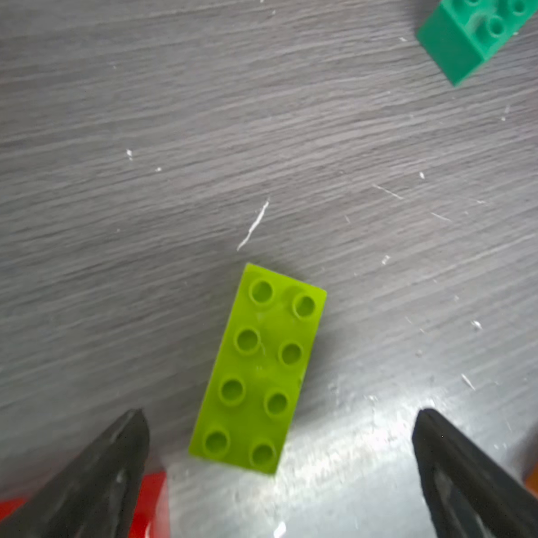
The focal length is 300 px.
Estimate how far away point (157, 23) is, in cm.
12.5
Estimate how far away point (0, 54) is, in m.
0.114
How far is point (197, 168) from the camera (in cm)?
12.3
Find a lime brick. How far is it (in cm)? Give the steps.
Location: (265, 348)
Edges: (217, 358), (301, 384)
Apparent span = √((301 − 217)² + (384 − 358)²) = 88 px
Physical span ≈ 3.0 cm
Distance = focal length × physical span / apparent span = 300 × 3.0 / 88 = 10.2 cm
